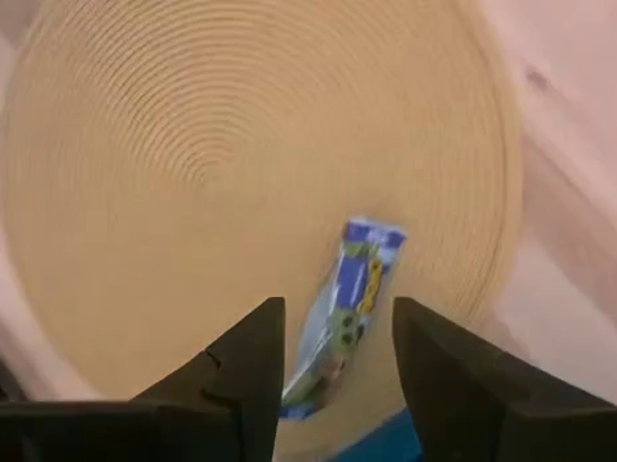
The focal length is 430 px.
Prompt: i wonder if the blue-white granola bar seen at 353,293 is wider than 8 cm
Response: no

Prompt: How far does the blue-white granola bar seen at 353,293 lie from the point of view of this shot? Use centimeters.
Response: approximately 24.1 cm

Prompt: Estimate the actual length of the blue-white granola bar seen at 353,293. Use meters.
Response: approximately 0.128 m

